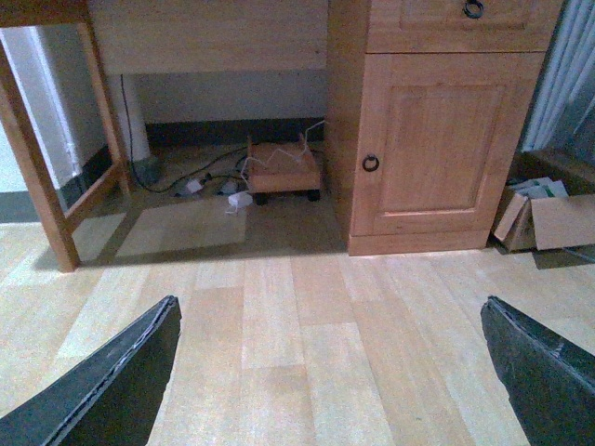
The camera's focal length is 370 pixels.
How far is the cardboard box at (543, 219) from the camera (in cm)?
97.9
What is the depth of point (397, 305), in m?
0.883
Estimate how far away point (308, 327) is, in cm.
82.7
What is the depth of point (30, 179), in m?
0.855
